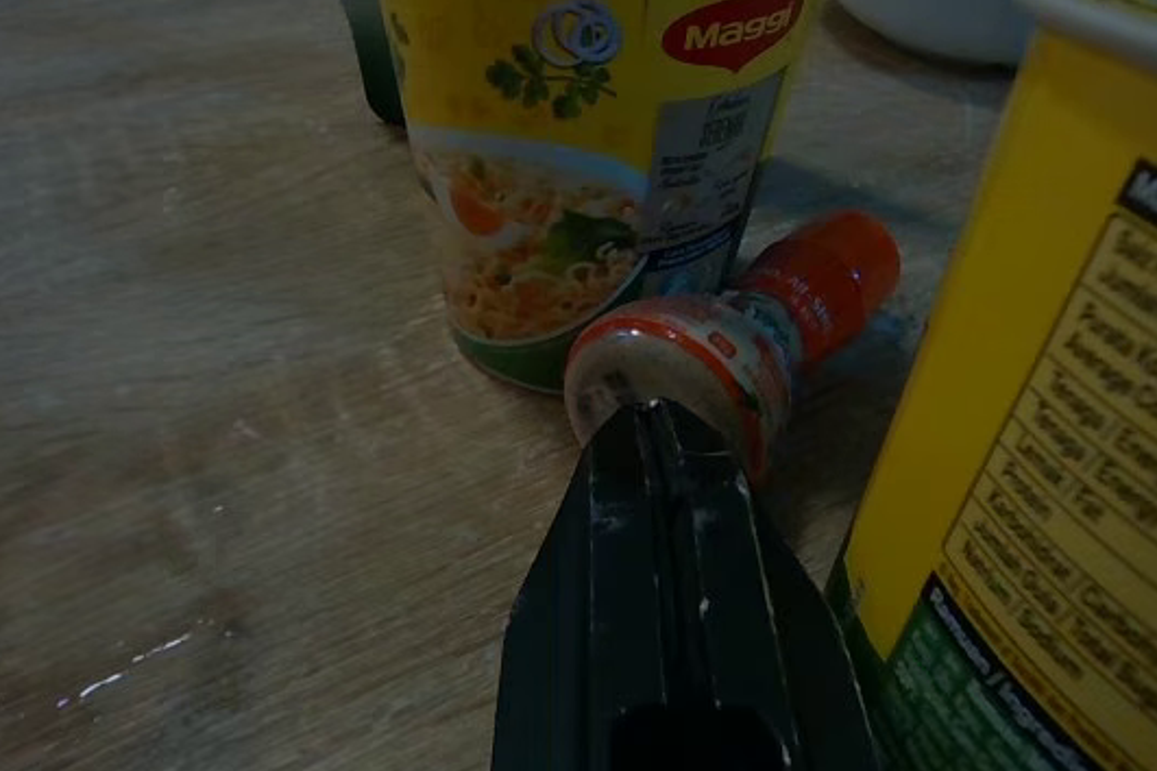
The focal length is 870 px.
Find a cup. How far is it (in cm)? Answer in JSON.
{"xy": [593, 59], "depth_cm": 14.4}
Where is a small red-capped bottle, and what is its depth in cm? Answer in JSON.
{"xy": [728, 353], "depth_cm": 15.7}
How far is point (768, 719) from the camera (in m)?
0.06
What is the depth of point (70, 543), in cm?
16.9
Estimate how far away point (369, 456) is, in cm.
18.9
